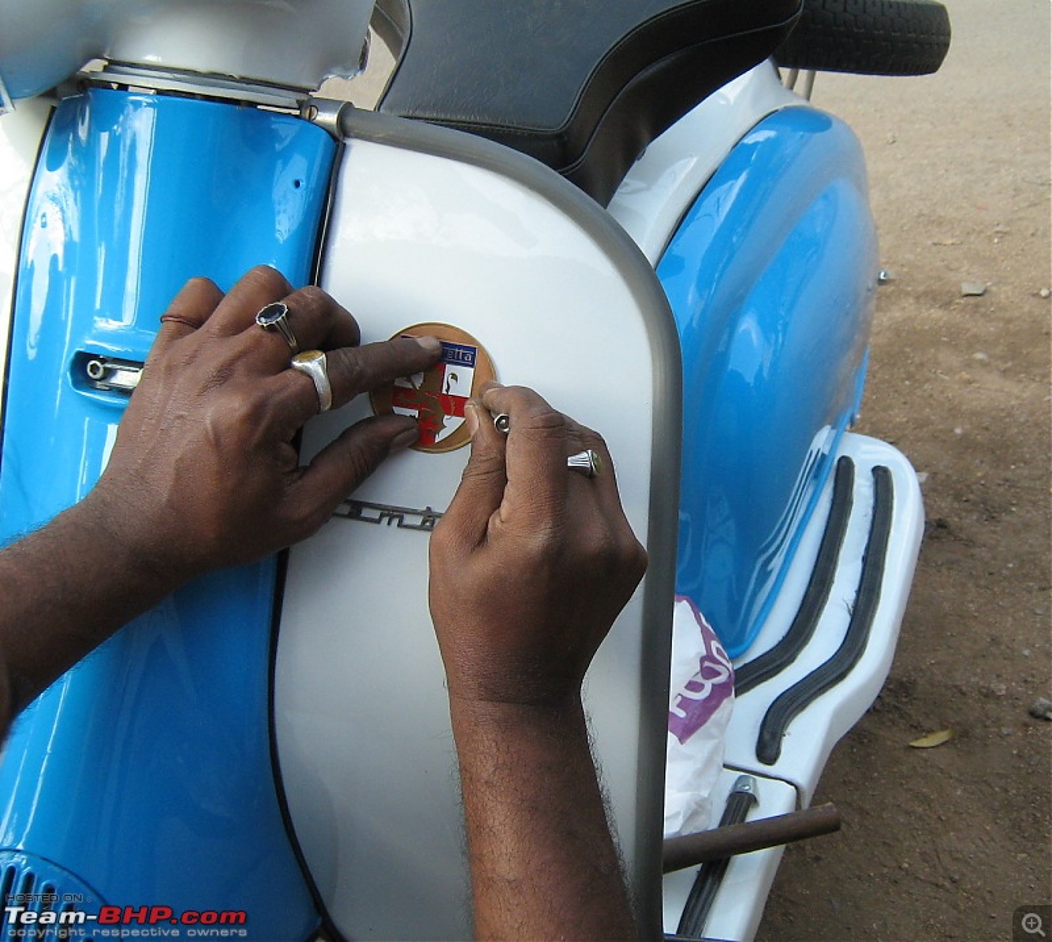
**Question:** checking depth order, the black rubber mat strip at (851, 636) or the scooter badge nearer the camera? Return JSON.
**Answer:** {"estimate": "scooter badge"}

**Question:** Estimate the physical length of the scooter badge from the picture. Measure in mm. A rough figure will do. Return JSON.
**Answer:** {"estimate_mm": 73}

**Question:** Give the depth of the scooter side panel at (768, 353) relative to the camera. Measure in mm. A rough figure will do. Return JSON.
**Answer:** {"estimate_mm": 1167}

